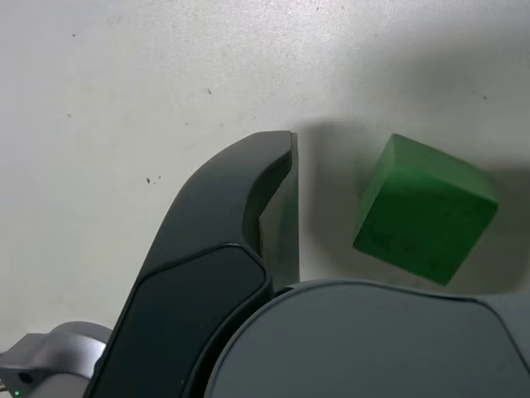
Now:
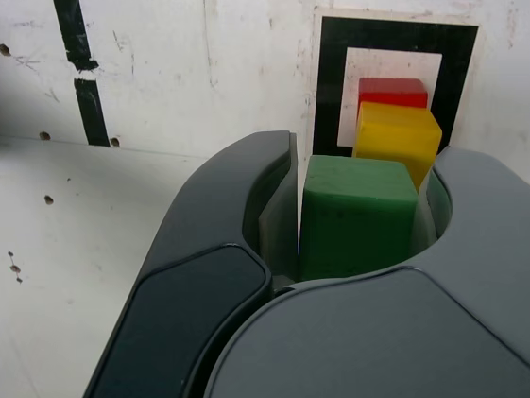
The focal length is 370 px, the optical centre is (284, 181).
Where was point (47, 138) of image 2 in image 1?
out of view
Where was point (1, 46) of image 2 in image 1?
hidden
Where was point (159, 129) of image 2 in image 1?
out of view
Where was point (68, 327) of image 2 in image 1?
out of view
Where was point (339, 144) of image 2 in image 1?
out of view
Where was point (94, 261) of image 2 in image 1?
out of view
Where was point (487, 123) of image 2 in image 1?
out of view
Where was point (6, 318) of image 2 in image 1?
out of view
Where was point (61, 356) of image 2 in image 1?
out of view
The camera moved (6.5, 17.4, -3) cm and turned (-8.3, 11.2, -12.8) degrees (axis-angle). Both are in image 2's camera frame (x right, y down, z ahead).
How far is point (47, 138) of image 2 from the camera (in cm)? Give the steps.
Match in image 1: out of view, so can't triangulate
Estimated depth ~ 31.5 cm
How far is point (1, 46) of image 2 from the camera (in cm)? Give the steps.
Match in image 1: hidden, so can't triangulate
Estimated depth ~ 28.2 cm
